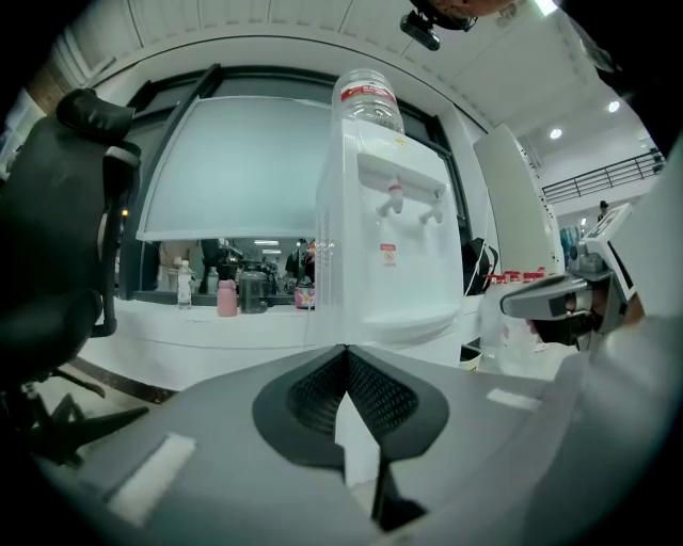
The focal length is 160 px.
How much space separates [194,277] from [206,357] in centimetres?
61.7

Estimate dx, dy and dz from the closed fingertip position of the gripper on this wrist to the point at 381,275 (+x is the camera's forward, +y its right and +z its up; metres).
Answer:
(0.172, 0.061, 0.042)

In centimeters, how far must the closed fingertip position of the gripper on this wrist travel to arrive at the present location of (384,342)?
15.3

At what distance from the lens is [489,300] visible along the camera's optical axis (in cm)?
80.9

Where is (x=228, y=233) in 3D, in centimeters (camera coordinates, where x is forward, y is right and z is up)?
(75.7, -61.7, 19.7)

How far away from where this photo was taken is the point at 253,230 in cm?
80.1

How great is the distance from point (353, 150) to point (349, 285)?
0.775 feet

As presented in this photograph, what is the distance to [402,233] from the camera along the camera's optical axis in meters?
0.31

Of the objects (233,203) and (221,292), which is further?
(233,203)

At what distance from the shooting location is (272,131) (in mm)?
850

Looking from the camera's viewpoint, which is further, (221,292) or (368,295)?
(221,292)

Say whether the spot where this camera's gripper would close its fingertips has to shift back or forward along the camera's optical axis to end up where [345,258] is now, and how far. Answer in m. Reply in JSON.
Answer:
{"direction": "forward", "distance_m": 0.123}

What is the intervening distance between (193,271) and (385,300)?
3.583 feet

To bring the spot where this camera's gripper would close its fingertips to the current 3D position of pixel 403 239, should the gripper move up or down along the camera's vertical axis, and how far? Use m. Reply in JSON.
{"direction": "up", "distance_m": 0.113}

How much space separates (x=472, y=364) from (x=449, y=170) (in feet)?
5.91

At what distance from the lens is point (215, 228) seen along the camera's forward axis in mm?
733

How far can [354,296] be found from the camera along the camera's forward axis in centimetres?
23.3

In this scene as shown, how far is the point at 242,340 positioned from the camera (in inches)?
17.97

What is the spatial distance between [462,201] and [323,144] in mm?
1387

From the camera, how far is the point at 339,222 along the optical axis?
0.25m

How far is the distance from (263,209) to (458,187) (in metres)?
1.78

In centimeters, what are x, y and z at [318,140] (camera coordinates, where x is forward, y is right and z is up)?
(95.1, -17.0, 91.3)

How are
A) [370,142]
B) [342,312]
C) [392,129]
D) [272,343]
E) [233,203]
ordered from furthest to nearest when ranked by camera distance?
[233,203] → [272,343] → [392,129] → [370,142] → [342,312]

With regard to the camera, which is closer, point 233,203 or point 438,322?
point 438,322

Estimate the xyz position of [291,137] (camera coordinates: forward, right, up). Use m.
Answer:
(0.892, -0.348, 0.908)

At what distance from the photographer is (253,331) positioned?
1.552 ft

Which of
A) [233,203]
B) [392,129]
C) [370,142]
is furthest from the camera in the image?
[233,203]
